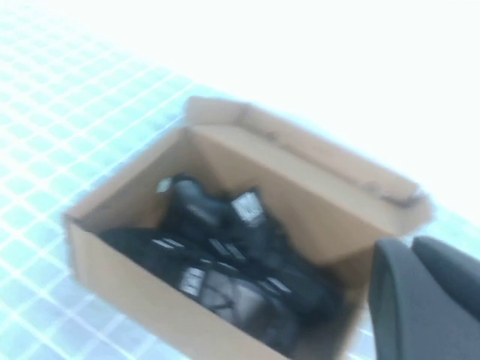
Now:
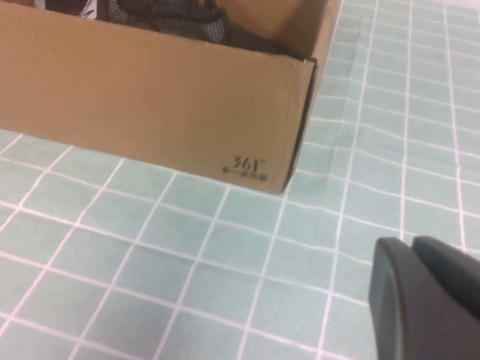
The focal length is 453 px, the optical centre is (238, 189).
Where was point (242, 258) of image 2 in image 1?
out of view
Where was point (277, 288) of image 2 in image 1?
out of view
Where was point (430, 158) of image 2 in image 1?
out of view
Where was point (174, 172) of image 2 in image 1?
out of view
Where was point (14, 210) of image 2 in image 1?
out of view
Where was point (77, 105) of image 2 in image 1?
[182, 336]
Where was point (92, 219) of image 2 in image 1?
out of view
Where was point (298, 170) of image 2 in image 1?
out of view
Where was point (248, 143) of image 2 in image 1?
out of view
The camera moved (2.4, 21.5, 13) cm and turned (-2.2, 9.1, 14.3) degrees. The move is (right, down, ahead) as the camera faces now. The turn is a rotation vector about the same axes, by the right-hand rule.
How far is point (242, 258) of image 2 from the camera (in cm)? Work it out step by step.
Same point in image 1: out of view, so can't triangulate
Estimated depth ≈ 33.6 cm
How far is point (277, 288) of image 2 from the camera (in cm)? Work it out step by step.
Same point in image 1: out of view, so can't triangulate
Estimated depth ≈ 32.1 cm
